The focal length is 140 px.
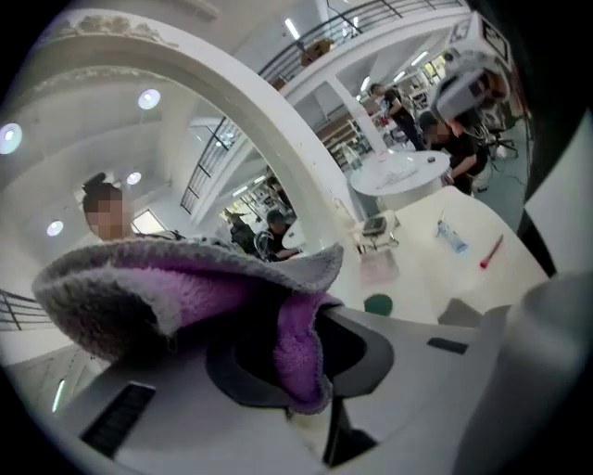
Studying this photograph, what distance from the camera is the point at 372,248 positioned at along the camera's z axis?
13.37 inches

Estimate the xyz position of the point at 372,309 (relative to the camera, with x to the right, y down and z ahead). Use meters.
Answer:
(0.139, 0.135, 0.218)

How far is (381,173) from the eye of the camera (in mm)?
868

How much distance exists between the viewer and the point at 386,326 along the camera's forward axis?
0.195ft

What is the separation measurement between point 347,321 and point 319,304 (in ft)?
0.074

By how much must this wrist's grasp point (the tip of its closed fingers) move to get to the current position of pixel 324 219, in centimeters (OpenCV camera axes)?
(4.5, -8.2, 13.7)

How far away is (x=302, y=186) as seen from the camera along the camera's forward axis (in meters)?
0.255

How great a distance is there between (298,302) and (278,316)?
0.056 feet

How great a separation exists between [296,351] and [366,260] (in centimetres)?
30.4

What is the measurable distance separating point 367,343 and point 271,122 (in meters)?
0.330

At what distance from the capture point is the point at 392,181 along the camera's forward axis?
704mm

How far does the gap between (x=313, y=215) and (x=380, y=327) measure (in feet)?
0.703

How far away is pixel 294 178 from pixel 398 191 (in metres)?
0.640

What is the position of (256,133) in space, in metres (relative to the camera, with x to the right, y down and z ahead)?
(-0.079, -0.205, 0.240)

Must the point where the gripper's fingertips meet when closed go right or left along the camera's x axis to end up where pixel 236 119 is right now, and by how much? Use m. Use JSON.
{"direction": "left", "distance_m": 0.128}

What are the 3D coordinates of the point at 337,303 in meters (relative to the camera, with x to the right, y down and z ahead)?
(0.031, 0.051, 0.095)

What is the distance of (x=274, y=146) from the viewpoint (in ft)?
0.805

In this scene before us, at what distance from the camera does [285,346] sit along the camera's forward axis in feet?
0.259

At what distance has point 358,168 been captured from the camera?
39.62 inches

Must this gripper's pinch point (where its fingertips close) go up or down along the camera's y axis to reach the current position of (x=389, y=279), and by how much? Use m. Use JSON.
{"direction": "down", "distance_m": 0.038}

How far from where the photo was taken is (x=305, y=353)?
0.252ft
